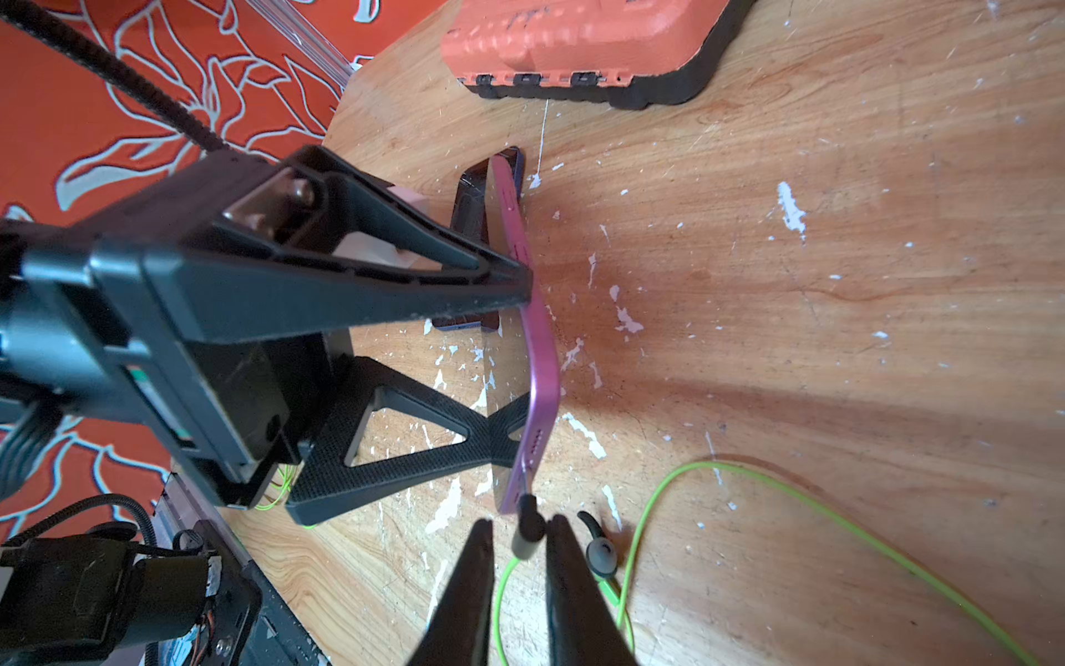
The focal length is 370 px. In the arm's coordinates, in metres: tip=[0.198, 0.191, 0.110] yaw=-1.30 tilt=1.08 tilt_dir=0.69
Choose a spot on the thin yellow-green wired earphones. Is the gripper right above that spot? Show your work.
Thin yellow-green wired earphones: pixel (838, 519)
Going straight down, the gripper lands at: (655, 536)
Error right in the image ≈ 0.066 m
Error up in the image ≈ 0.006 m
Image right, in the arm's axes = (cos(yaw), sin(yaw)) = (cos(-1.30), sin(-1.30)) = (0.267, -0.964)
Image up, in the arm's axes = (-sin(yaw), cos(yaw)) = (0.964, 0.267)
Move = error right · image right + error up · image up = 0.066 · (0.267, -0.964) + 0.006 · (0.964, 0.267) = (0.023, -0.062) m
New position = tip + move = (0.198, 0.191) + (0.023, -0.062) = (0.221, 0.129) m
Length of the move = √(0.023² + (-0.062)²) = 0.066 m
Lined up (within 0.02 m)? 0.066 ≥ 0.02, so no
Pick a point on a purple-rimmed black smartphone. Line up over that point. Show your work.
Purple-rimmed black smartphone: pixel (536, 346)
Going straight down, the gripper lands at: (655, 536)
Error right in the image ≈ 0.008 m (measured parallel to the ground, though from here the point appears left of the landing spot)
Error up in the image ≈ 0.045 m
Image right, in the arm's axes = (cos(yaw), sin(yaw)) = (cos(-1.30), sin(-1.30)) = (0.267, -0.964)
Image up, in the arm's axes = (-sin(yaw), cos(yaw)) = (0.964, 0.267)
Move = error right · image right + error up · image up = 0.008 · (0.267, -0.964) + 0.045 · (0.964, 0.267) = (0.046, 0.004) m
New position = tip + move = (0.198, 0.191) + (0.046, 0.004) = (0.244, 0.195) m
Length of the move = √(0.046² + 0.004²) = 0.046 m
Lined up before the move (within 0.02 m)? 0.046 ≥ 0.02, so no
